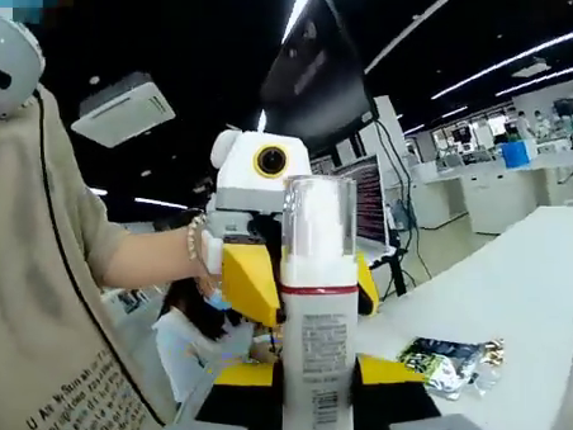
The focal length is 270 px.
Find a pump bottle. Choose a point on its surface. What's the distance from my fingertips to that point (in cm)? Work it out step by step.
Where the fingertips would meet: at (342, 348), depth: about 12.8 cm
Pump bottle: at (318, 354), depth: about 9.2 cm
Ahead = object depth - fingertip depth = 9.2 - 12.8 = -3.6 cm
Right of the fingertips: about -1.2 cm
Down from the fingertips: about -1.3 cm
Straight-line distance = sqrt(ahead^2 + right^2 + down^2) = sqrt((-3.6)^2 + (-1.2)^2 + (-1.3)^2) = 4.0 cm
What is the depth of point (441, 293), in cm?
60.6
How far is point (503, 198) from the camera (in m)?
2.179
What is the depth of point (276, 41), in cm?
210.1
